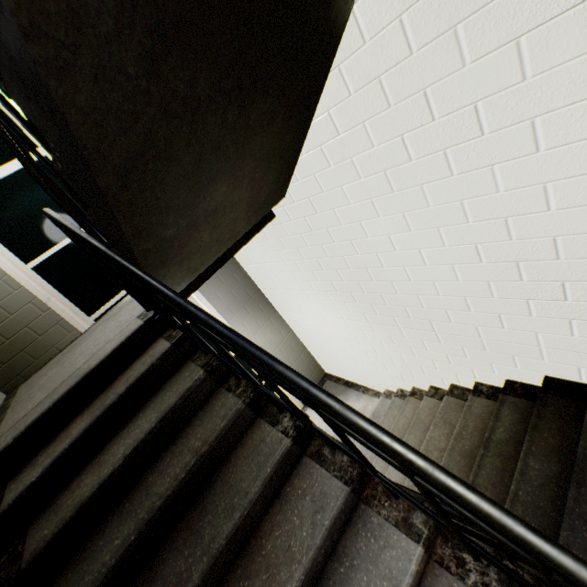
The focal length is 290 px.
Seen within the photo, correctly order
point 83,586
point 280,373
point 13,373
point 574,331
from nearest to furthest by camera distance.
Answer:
point 280,373 → point 83,586 → point 574,331 → point 13,373

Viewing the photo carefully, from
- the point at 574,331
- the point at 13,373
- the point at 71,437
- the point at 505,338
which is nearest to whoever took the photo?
the point at 71,437

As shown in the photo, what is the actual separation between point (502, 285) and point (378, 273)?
98cm

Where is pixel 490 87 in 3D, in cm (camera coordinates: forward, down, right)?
(136, -95, 91)

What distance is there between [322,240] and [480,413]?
2.22 meters

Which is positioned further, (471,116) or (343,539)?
(471,116)

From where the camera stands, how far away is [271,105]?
58.1 inches

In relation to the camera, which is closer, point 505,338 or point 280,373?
point 280,373

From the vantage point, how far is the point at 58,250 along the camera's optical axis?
11.3ft

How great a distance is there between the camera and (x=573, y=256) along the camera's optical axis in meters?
1.64

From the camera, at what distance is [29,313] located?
3.18m

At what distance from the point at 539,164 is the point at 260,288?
3.86 m

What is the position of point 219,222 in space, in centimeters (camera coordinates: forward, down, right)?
(196, -48, -49)

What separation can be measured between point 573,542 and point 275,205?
2.97 meters

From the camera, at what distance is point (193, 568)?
1292mm

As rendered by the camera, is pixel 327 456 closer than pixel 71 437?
Yes

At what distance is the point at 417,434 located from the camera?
3.29 meters

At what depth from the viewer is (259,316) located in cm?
489

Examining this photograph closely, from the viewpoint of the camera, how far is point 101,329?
2.92 m

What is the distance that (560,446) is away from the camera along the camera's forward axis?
2010mm

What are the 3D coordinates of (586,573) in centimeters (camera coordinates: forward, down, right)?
(59, 56, 58)

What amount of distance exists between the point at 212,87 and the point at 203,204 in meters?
0.63

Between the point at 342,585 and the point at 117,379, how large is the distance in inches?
70.8
